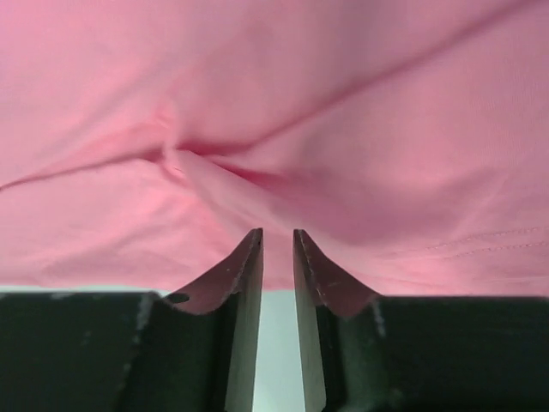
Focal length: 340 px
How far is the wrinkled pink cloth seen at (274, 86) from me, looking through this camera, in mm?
about 160 millimeters

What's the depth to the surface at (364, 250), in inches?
about 7.4 inches

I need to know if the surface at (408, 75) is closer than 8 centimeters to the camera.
nope

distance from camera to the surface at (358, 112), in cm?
about 15.4 centimeters

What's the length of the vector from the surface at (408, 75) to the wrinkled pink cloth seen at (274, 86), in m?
about 0.060 meters

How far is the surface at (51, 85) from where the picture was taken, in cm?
about 20.6 centimeters

